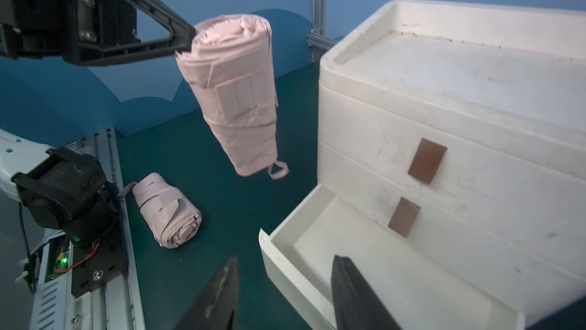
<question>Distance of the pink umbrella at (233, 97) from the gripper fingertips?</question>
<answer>Approximately 12.6cm</answer>
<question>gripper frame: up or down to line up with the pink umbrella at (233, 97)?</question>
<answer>Up</answer>
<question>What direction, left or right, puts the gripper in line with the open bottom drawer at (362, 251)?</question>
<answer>Right</answer>
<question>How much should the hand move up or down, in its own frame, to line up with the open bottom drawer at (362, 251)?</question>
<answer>Down: 20.5cm</answer>
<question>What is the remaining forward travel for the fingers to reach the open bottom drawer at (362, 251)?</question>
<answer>Approximately 18.4cm</answer>
